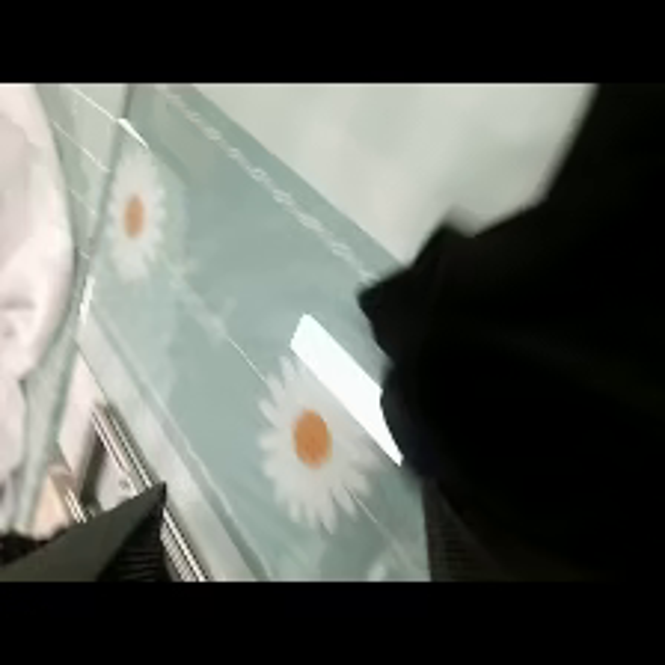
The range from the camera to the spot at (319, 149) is 0.410 meters.
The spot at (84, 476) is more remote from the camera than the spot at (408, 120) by 0.471 meters.
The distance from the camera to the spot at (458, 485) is 0.334 meters.
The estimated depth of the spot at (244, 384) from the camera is 0.507 meters.
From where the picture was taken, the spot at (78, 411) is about 0.821 meters away.
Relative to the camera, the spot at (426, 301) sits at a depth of 0.338 meters.
